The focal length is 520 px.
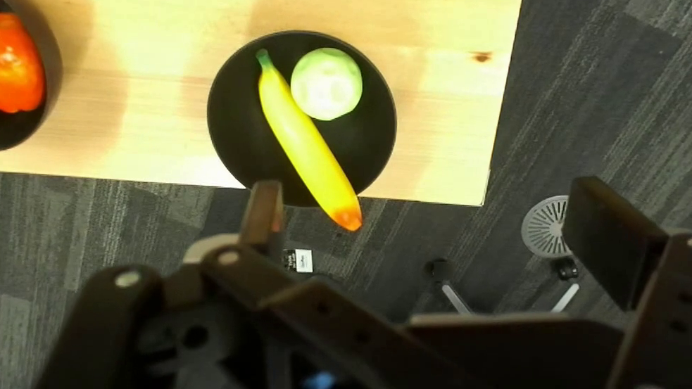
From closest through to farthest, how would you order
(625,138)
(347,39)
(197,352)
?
(197,352), (347,39), (625,138)

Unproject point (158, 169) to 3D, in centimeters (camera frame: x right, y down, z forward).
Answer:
(-20.9, -2.8, 57.9)

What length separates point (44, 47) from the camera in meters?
0.511

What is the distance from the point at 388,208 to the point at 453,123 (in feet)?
3.526

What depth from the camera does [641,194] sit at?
1538mm

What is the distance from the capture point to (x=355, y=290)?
5.760ft

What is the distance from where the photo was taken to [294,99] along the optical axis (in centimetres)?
47.9

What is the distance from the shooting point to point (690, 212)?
5.095 ft

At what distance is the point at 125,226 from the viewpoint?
5.424ft

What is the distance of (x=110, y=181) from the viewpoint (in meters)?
1.586

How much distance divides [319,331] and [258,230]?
0.047 metres

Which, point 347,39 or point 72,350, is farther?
point 347,39

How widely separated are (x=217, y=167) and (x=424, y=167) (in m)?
0.227

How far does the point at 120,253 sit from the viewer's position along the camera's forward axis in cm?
169.8

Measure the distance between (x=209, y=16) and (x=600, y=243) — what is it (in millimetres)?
445

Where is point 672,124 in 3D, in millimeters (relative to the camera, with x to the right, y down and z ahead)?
(919, -199, 1438)

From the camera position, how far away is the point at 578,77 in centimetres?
139.3

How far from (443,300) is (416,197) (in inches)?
49.42

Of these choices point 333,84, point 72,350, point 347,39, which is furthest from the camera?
point 347,39

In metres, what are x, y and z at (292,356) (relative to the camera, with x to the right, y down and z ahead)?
(-0.009, 0.028, 0.089)

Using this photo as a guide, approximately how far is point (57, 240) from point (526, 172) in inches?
58.80

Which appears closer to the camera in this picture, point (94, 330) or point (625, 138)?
point (94, 330)

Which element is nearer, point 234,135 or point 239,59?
point 239,59
